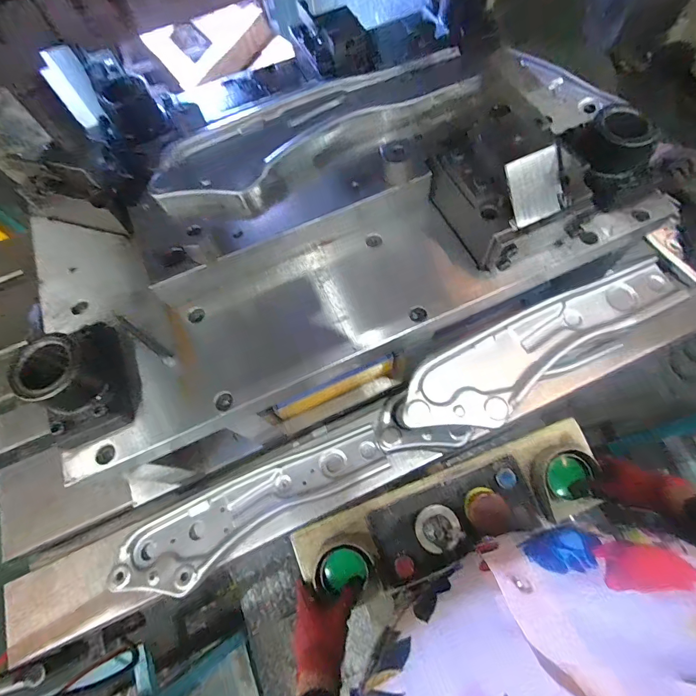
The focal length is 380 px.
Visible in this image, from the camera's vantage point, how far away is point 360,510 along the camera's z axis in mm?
597

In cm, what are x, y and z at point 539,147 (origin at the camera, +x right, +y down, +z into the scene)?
(20.2, -21.1, 39.3)

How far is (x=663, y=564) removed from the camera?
23.2 centimetres

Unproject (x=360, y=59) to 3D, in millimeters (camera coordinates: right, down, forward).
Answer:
(19, -424, 552)

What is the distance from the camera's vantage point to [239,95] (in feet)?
2.06

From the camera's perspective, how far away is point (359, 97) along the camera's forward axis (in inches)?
20.41

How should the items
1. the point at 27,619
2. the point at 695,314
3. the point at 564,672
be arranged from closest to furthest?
the point at 564,672 < the point at 27,619 < the point at 695,314

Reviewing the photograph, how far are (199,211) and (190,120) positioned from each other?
136 mm

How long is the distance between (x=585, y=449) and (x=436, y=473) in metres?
0.25

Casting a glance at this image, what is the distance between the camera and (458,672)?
22.6cm

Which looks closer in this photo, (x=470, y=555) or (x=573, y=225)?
(x=470, y=555)

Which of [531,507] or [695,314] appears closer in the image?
[531,507]

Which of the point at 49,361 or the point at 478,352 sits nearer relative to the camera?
the point at 49,361

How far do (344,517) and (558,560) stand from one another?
385 millimetres

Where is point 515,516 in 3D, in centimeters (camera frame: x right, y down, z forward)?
(26.7, 26.8, 59.6)

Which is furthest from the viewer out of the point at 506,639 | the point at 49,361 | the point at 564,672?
the point at 49,361

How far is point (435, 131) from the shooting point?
0.48 meters

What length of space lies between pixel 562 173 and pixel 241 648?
1552 millimetres

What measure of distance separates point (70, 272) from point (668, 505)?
835 millimetres

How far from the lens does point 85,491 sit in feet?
2.00

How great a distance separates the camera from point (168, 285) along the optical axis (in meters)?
0.45

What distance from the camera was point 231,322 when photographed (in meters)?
0.52

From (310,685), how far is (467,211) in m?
0.58
